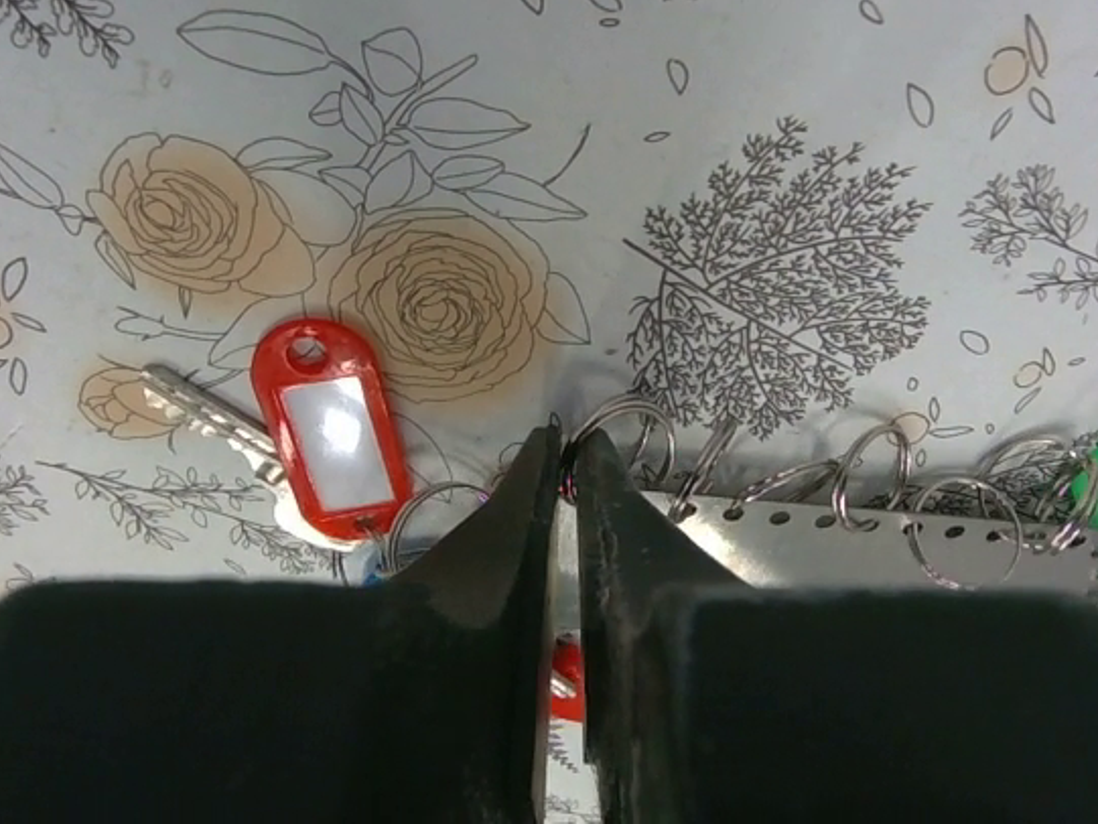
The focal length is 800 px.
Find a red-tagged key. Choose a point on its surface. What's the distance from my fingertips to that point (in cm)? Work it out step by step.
Where the fingertips would meet: pixel (571, 445), depth ~ 14.9 cm
Red-tagged key: pixel (317, 386), depth ~ 14.0 cm
Ahead = object depth - fingertip depth = 14.0 - 14.9 = -0.9 cm
Right of the fingertips ~ -4.5 cm
Down from the fingertips ~ -1.1 cm
Straight-line distance = sqrt(ahead**2 + right**2 + down**2) = sqrt((-0.9)**2 + (-4.5)**2 + (-1.1)**2) = 4.7 cm
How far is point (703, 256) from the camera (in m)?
0.137
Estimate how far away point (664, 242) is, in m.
0.134
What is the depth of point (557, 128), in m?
0.122
